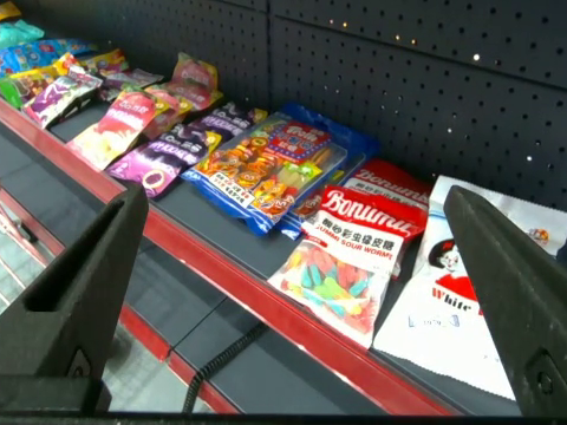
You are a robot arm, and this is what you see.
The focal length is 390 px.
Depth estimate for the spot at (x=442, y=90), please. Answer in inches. 19.6in
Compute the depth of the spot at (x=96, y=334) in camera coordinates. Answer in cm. 8.6cm
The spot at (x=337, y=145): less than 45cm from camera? no
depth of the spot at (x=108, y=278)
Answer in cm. 9.4cm
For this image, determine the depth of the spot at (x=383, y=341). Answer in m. 0.384m
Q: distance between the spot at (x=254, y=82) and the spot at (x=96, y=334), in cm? 65.2cm
